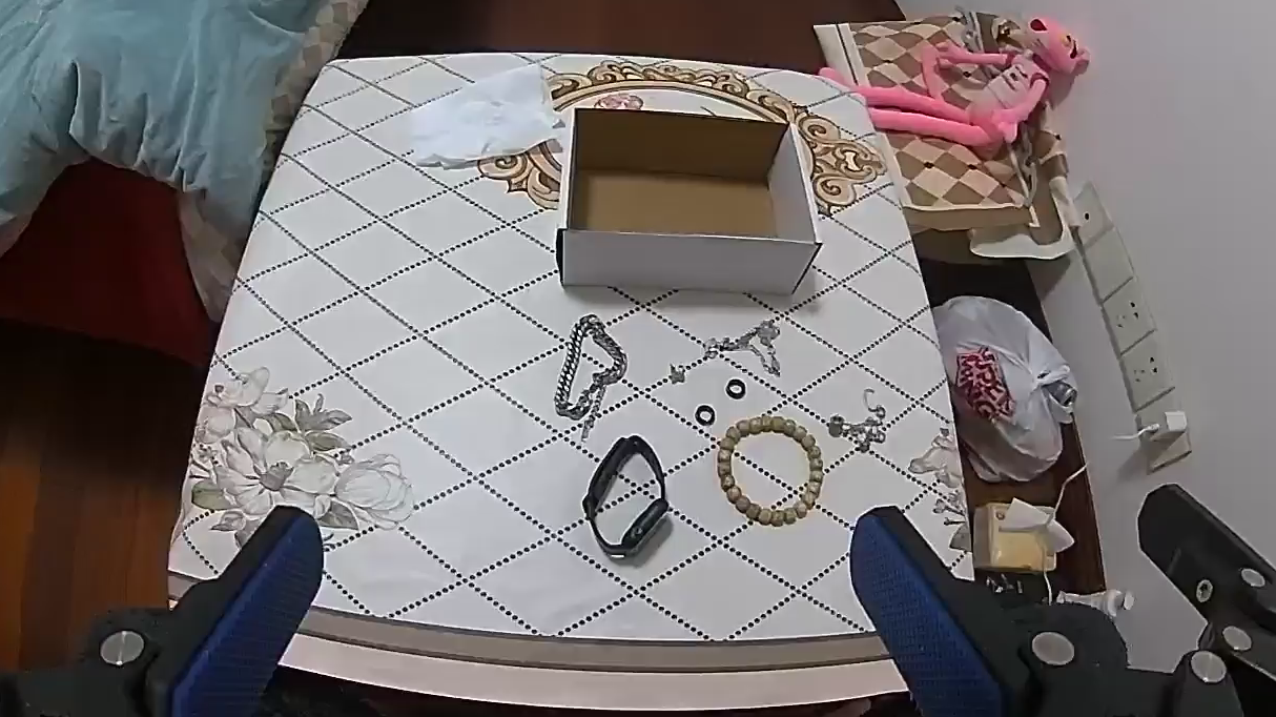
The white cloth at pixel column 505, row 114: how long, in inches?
5.1 in
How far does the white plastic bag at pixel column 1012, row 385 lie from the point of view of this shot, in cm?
73.0 cm
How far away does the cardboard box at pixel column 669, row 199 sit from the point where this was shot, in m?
0.519 m
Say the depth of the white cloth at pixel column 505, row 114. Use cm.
55.5 cm
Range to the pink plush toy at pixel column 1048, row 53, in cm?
74.2 cm
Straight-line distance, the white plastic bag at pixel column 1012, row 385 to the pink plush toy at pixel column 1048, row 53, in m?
0.522 m
